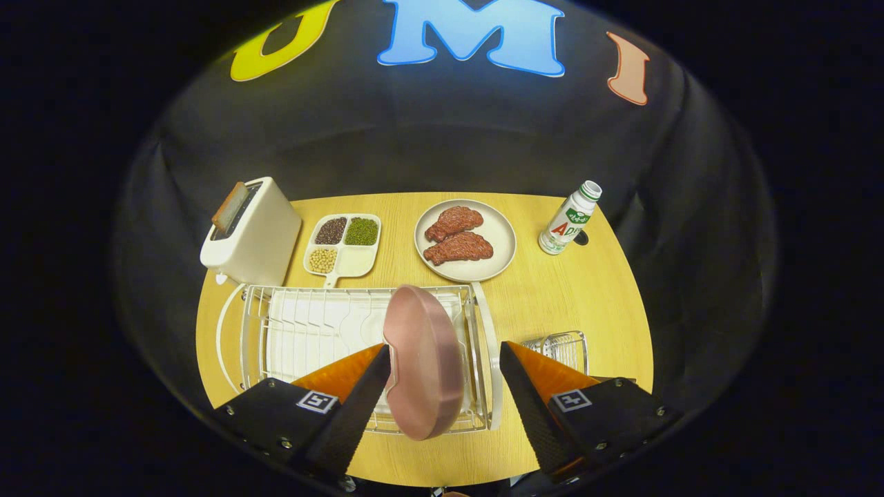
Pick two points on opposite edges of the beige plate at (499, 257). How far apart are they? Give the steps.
Real size ≈ 20.2 cm
Edges: (414, 240), (516, 240)
Apparent size = 516 - 414 = 102 px
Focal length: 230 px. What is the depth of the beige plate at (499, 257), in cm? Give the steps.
Depth = focal length · real size / apparent size = 230 · 20.2 / 102 = 45.5 cm
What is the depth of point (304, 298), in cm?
34.7
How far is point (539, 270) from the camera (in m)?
0.431
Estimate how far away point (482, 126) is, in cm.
38.5
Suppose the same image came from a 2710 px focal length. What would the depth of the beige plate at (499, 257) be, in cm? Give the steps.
Depth = focal length · real size / apparent size = 2710 · 20.2 / 102 = 536.7 cm
